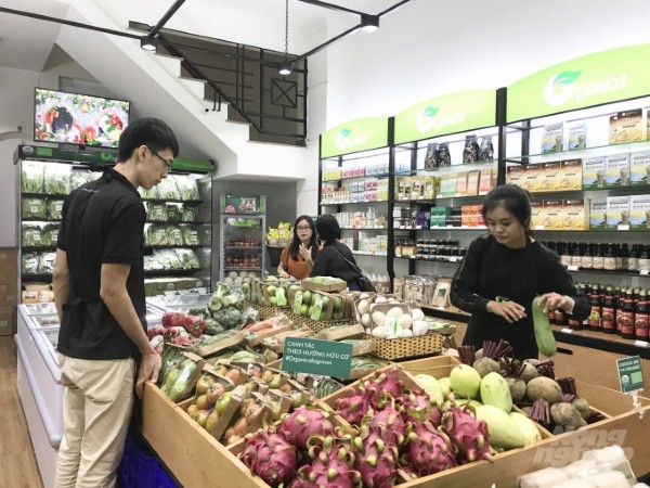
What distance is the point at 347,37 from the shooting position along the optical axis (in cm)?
759

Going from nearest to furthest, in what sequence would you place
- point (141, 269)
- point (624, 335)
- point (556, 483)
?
point (556, 483)
point (141, 269)
point (624, 335)

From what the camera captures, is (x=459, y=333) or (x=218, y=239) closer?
(x=459, y=333)

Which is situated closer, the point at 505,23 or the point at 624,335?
the point at 624,335

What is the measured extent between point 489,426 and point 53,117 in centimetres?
687

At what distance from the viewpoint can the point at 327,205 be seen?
283 inches

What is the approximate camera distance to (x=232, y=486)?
1.38 metres

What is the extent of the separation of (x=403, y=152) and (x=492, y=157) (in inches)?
59.9

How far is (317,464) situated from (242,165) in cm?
620

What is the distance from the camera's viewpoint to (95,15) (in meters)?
6.11

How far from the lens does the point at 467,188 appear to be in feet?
17.0

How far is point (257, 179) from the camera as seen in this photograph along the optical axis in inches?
309

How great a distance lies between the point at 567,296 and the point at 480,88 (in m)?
3.87

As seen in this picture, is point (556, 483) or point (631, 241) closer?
point (556, 483)

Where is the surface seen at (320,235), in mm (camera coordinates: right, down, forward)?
(-39, -64, 4090)

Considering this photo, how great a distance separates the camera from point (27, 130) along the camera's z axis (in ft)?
27.1

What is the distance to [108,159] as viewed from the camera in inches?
266

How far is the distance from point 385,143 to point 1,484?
4.86m

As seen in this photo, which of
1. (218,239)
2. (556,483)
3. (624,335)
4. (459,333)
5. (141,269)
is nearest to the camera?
(556,483)

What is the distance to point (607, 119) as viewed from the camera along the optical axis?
14.6 feet

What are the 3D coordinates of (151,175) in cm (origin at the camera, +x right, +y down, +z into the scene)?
(-70, -28, 208)

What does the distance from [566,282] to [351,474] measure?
1.65 meters

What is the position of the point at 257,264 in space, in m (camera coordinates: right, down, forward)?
(-1.02, 0.30, 7.75)
